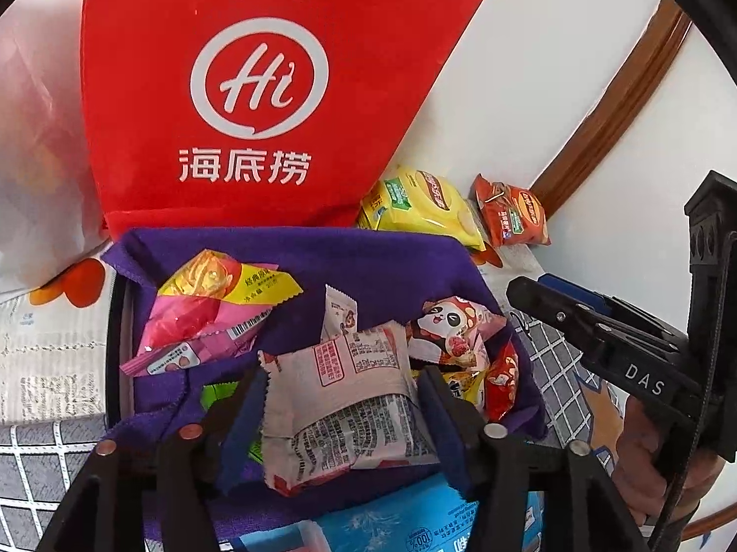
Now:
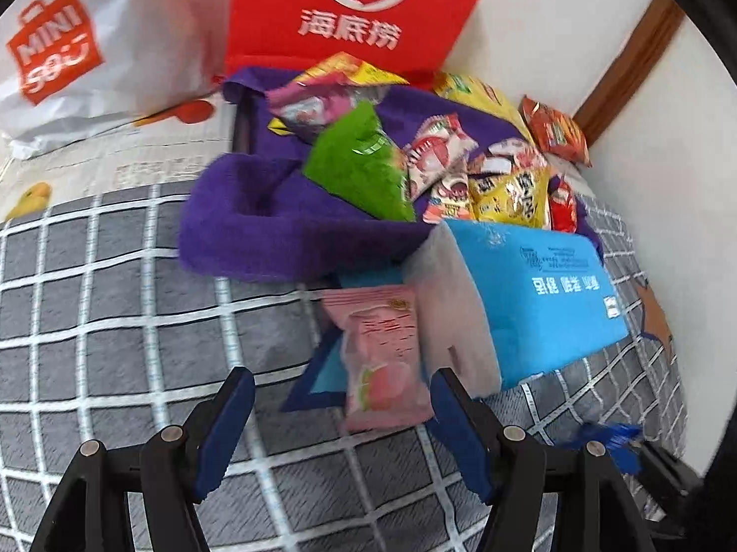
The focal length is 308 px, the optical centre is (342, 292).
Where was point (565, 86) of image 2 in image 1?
[527, 157]
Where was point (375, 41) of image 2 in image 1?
[277, 177]
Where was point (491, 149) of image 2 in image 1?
[421, 323]
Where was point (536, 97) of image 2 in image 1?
[492, 175]
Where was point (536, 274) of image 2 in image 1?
out of view
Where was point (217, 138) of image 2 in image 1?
[104, 341]
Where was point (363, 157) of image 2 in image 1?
hidden
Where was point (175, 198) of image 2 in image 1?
[77, 447]
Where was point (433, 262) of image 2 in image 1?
[316, 544]
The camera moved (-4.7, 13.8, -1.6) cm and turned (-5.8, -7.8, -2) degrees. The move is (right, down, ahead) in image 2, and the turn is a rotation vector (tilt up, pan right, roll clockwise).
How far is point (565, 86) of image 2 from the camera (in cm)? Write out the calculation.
Same point in image 1: (527, 157)
Lens distortion: too large to triangulate
Depth ≈ 38.0 cm
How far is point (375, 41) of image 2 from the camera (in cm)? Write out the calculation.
Same point in image 1: (277, 177)
Lens distortion: too large to triangulate
Depth ≈ 22.3 cm
